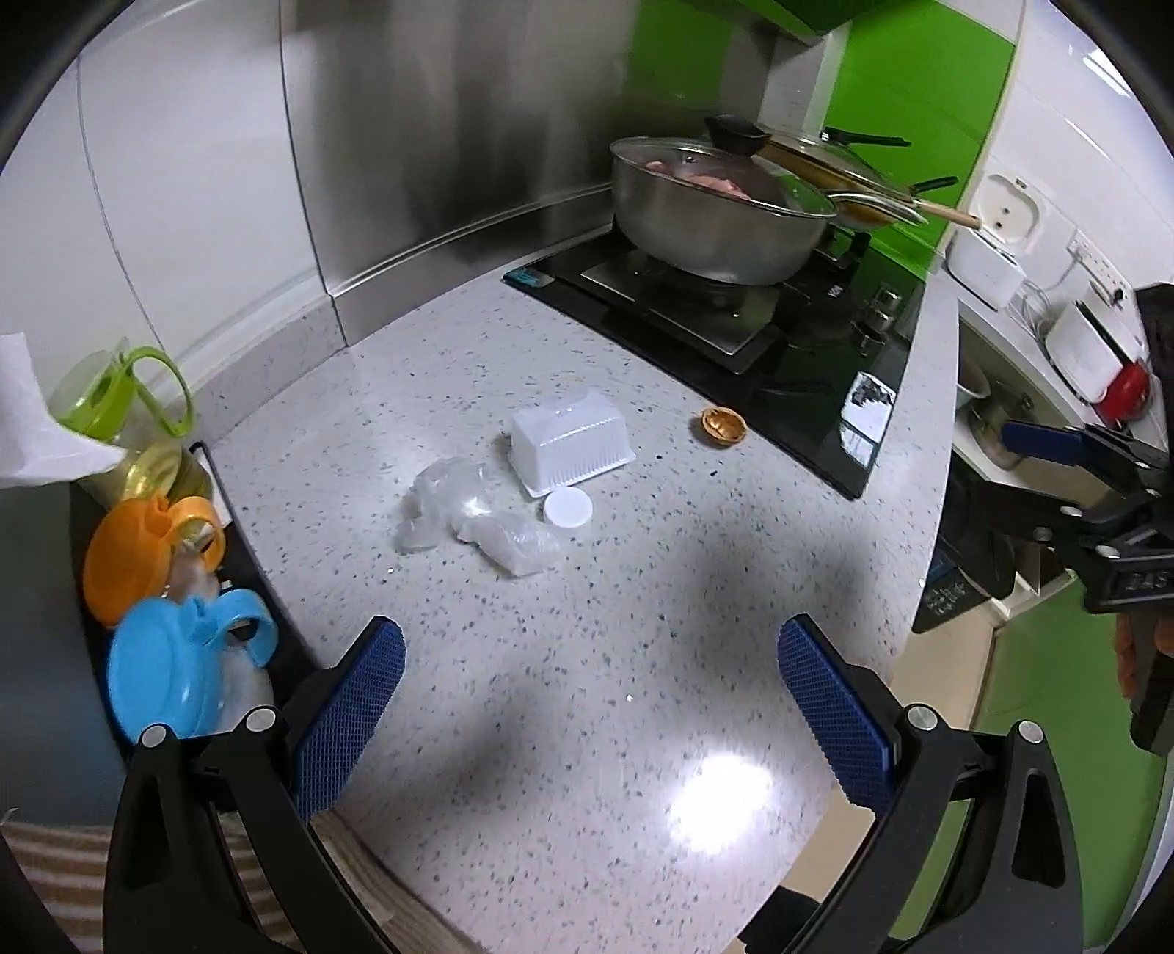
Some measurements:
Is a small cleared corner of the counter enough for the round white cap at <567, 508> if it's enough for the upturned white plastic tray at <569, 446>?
yes

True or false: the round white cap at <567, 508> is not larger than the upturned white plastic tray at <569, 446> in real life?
true

